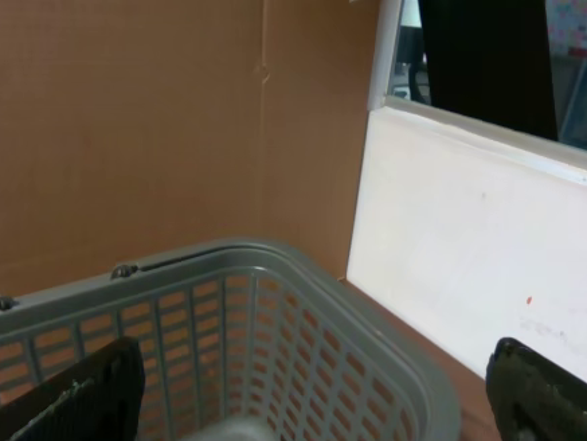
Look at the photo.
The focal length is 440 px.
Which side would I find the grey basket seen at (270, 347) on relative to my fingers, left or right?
Left!
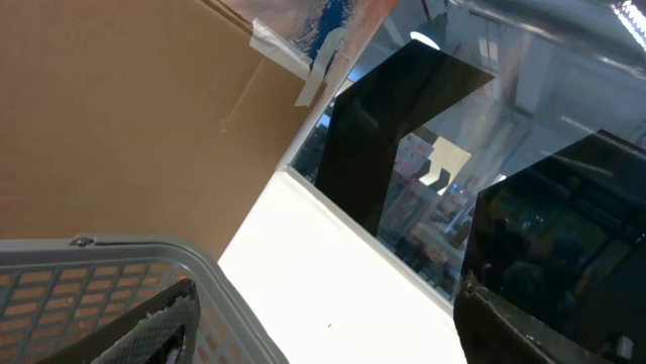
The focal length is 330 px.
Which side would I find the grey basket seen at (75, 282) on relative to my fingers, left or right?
Left!
